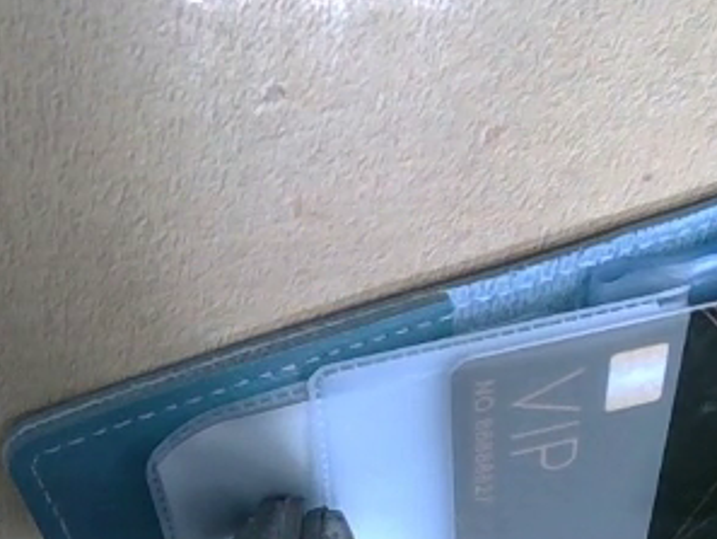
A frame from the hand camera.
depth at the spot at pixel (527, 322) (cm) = 13.8
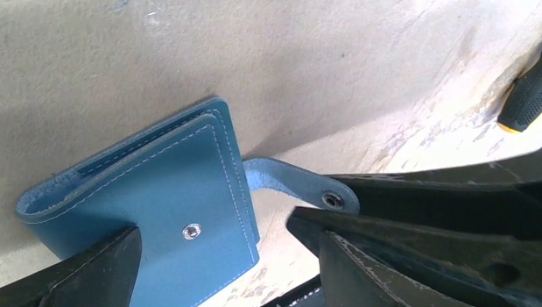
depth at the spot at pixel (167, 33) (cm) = 11.8
